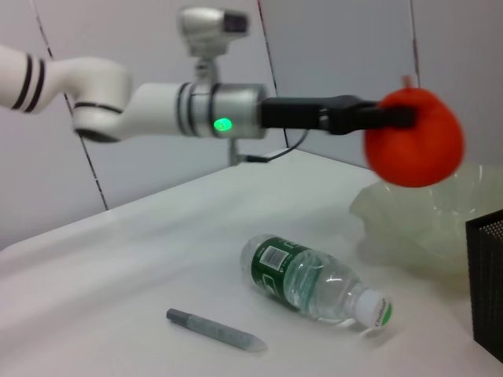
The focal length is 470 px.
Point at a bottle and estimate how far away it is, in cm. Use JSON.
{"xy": [306, 278], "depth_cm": 44.4}
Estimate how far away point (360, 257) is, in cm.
55.5
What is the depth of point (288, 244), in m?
0.49
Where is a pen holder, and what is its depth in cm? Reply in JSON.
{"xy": [484, 231], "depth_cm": 36.4}
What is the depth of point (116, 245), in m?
0.73
